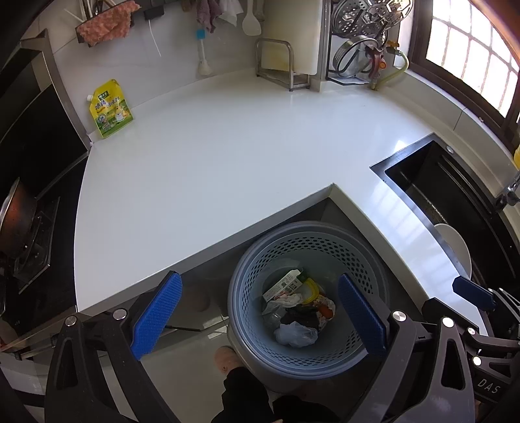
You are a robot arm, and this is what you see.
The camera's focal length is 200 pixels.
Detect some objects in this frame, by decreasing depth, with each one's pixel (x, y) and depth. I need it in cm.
- yellow pouch: [309, 290], 51.4 cm
- white plastic bag: [287, 301], 46.4 cm
- white plastic bag: [295, 334], 37.1 cm

